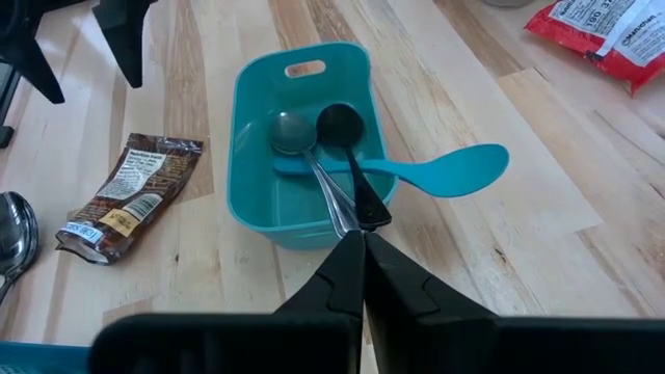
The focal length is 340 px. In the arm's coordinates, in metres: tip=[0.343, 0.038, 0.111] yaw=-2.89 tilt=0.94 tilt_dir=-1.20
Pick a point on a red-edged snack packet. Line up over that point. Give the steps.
Red-edged snack packet: pixel (610, 29)
Spot straight below the gripper: (380, 324)
Offset right in the picture ~ 0.201 m
Offset up in the picture ~ 0.214 m
Picture right, in the arm's axes = (cos(yaw), sin(yaw)) = (cos(-2.89), sin(-2.89)) = (-0.969, -0.249)
Picture up, in the arm's axes = (-sin(yaw), cos(yaw)) = (0.249, -0.969)
Move = offset right * picture right + offset up * picture up = 0.201 * (-0.969, -0.249) + 0.214 * (0.249, -0.969) = (-0.141, -0.257) m
Goal = tip + move = (0.343, 0.038) + (-0.141, -0.257) = (0.202, -0.219) m
Distance to move = sqrt((-0.141)**2 + (-0.257)**2) = 0.293 m
Lined up before moving (within 0.02 m)? 0.293 >= 0.02, so no
